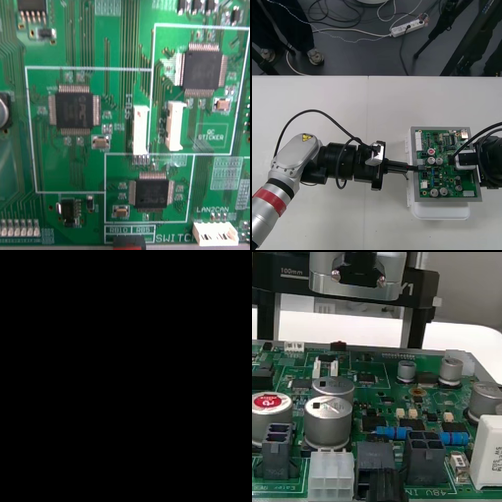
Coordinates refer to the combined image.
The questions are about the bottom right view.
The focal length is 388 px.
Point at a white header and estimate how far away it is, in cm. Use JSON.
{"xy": [329, 474], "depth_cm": 12.2}
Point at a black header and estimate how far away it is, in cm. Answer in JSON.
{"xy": [375, 458], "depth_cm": 13.1}
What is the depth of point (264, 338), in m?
0.262
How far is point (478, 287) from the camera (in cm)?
182.7
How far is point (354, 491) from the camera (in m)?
0.125
